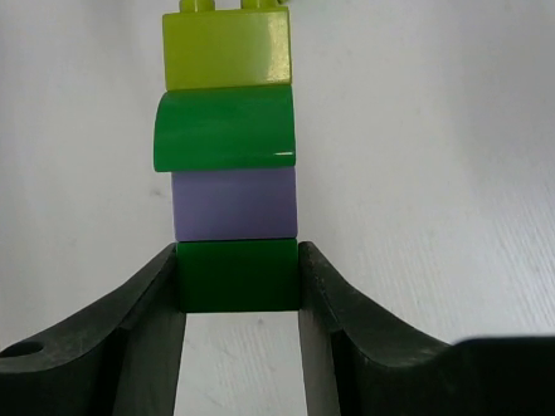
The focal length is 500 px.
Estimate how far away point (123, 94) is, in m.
0.409
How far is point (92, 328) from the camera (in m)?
0.085
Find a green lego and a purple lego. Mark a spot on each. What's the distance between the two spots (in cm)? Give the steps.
Green lego: pixel (225, 274), depth ≈ 12.9 cm
Purple lego: pixel (230, 204), depth ≈ 12.6 cm
Gap across the image ≈ 1.8 cm
Depth gap = 12.9 − 12.6 = 0.3 cm
Total distance = √(gap across the image² + depth gap²) = √(1.8² + 0.3²) = 1.8 cm
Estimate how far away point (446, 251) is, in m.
0.318
